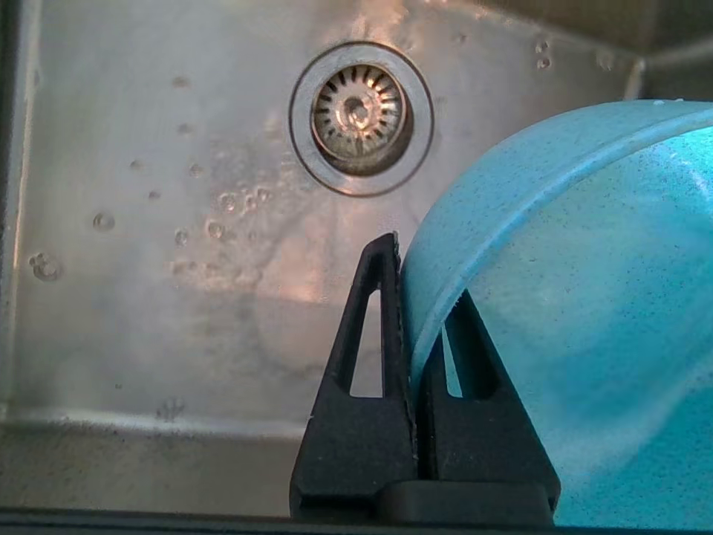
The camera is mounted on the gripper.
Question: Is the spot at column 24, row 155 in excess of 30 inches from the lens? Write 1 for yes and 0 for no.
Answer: 0

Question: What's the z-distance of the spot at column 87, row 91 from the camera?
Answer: The depth is 0.317 meters.

